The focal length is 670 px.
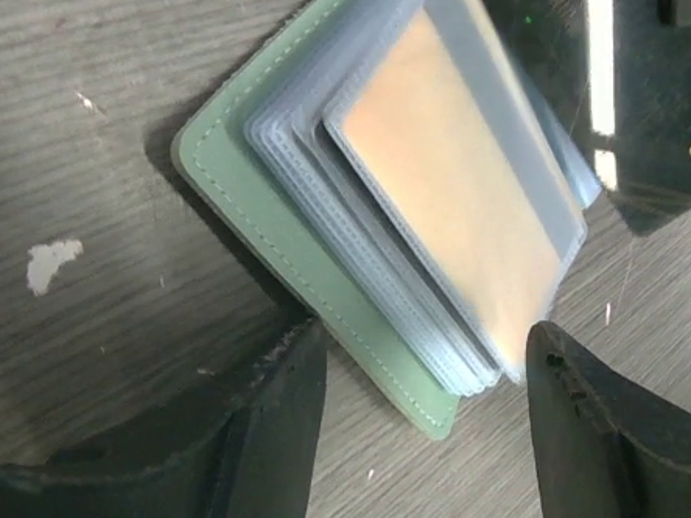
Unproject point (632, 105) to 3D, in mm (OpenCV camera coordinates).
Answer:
(70, -37, 155)

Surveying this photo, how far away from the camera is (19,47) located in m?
0.109

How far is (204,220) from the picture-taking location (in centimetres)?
13.3

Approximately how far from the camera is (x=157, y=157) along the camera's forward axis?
12.5 cm

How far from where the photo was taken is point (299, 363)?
12.4cm

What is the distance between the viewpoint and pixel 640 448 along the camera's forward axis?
0.071 metres

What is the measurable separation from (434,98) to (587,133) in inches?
1.76

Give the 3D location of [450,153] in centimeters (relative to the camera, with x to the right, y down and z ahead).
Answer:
(2.3, -2.3, 14.5)

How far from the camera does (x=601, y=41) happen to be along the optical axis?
0.149 meters

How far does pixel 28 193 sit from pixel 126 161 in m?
0.016

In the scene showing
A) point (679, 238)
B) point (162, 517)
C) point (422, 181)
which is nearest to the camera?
point (162, 517)

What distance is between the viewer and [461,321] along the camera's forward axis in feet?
0.510

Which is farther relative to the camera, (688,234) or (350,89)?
(688,234)

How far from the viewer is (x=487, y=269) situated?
157mm

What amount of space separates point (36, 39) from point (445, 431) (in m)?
0.128

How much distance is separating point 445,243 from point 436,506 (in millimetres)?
90

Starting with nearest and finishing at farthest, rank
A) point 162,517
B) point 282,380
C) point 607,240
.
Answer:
point 162,517 < point 282,380 < point 607,240

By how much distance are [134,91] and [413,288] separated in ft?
0.222

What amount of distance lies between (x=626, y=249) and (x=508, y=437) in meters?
0.082

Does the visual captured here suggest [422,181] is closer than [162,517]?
No

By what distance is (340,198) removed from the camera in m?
0.132

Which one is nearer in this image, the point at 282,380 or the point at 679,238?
the point at 282,380

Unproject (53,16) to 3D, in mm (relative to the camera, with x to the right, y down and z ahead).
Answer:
(-45, -38, 111)
